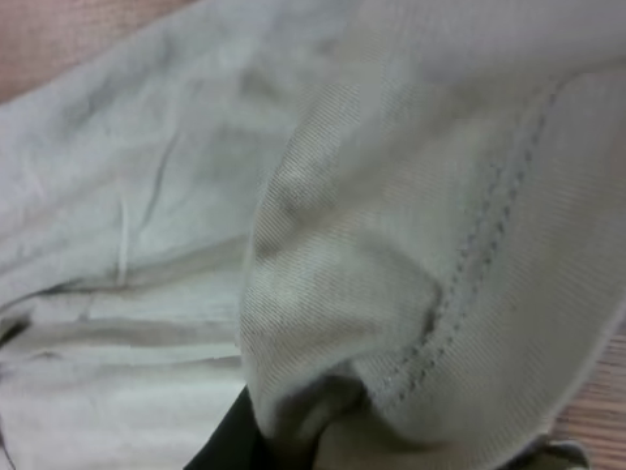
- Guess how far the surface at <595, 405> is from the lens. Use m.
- About 0.157 metres
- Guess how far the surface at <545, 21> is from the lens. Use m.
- About 0.121 metres
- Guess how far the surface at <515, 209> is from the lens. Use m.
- About 0.128 metres
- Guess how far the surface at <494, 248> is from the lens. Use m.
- About 0.128 metres
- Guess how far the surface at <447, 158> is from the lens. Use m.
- About 0.129 metres
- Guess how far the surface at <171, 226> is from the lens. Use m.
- About 0.165 metres
